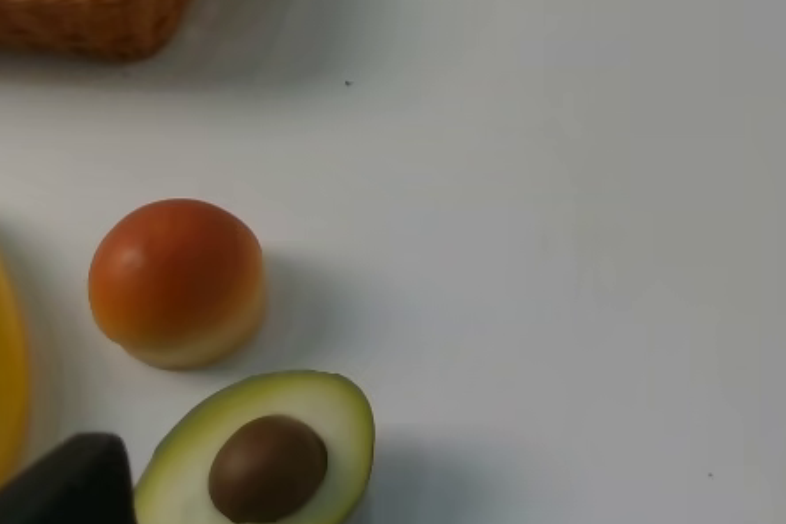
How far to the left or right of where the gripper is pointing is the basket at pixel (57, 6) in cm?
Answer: left: 19.6 cm
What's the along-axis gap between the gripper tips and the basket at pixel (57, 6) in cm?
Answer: approximately 38.2 cm
